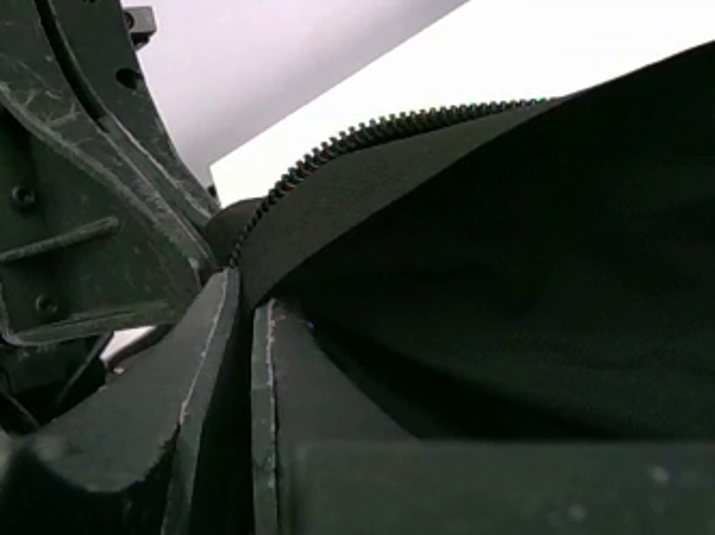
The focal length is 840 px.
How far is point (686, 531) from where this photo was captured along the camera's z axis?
0.040 m

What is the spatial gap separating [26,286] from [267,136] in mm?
500

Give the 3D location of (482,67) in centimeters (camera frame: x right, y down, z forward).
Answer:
(9.0, -14.6, 61.3)

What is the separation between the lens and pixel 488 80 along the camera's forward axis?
59.7 cm

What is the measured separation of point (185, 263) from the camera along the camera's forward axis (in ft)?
0.569

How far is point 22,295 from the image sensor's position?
8.35 inches

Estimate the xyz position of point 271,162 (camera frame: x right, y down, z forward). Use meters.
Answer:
(-0.069, -0.084, 0.662)

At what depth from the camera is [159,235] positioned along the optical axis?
0.586ft

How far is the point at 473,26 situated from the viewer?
2.178ft

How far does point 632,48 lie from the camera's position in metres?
0.541

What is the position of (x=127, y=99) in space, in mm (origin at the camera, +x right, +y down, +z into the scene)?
(-60, -44, 214)

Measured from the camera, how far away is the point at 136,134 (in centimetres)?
20.6

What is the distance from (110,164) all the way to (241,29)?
1.734ft

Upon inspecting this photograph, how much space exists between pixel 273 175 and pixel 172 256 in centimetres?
47.5

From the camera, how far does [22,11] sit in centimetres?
21.3

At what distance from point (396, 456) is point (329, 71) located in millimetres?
711

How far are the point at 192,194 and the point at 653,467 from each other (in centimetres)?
16.0

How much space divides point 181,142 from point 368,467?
0.711m
